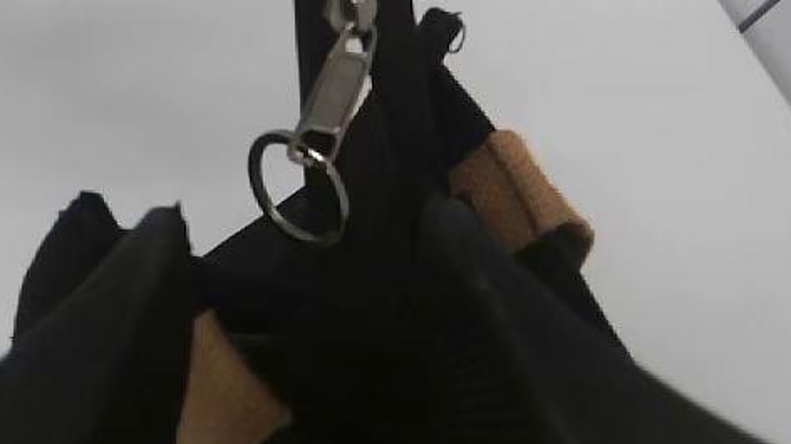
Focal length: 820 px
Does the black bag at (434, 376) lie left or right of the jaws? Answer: Right.
